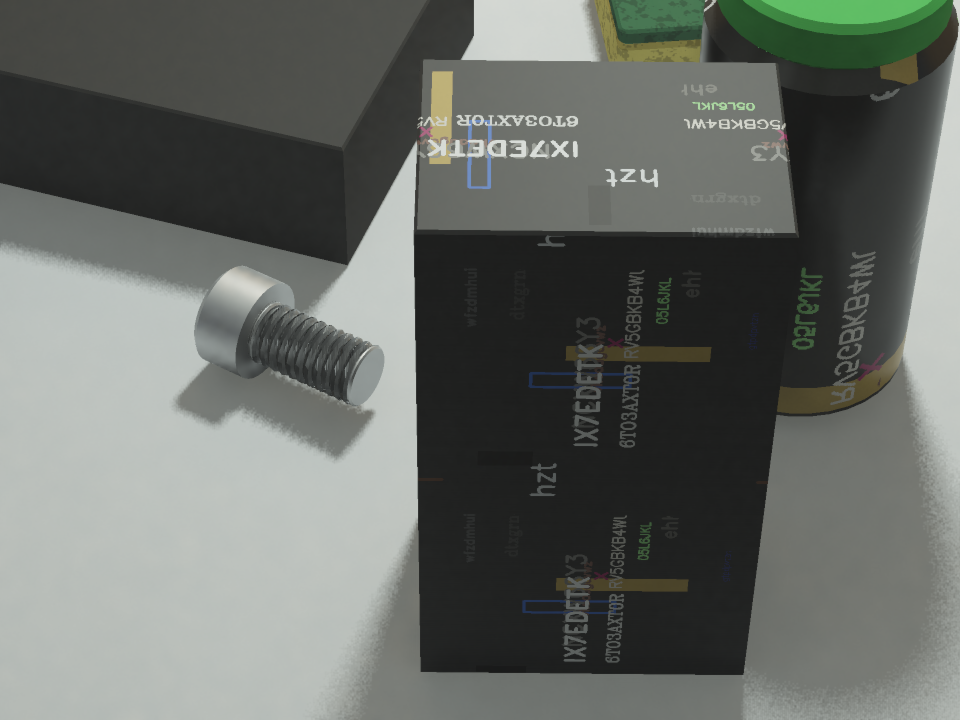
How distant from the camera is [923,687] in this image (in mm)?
699

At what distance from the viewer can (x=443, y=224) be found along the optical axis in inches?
23.16

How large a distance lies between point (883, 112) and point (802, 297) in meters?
0.068

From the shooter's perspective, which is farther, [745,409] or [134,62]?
[134,62]

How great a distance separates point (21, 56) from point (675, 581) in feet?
0.937

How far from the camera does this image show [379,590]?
28.43 inches

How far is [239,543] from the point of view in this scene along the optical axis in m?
0.734

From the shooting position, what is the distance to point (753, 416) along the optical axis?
0.629 metres

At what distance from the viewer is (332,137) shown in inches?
30.92

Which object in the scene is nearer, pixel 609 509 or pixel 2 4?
pixel 609 509

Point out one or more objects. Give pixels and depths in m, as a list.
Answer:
- bolt [281,338]: 0.760 m

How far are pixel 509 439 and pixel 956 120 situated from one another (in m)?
0.298

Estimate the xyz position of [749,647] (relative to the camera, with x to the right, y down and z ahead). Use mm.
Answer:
(74, 79, 708)

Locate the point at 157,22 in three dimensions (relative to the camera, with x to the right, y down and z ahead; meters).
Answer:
(-0.103, -0.108, 0.825)

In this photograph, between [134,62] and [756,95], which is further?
[134,62]

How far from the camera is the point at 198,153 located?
0.803 metres

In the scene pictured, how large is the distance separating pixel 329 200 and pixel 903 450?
19.2 centimetres

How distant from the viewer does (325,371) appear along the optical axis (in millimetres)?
756
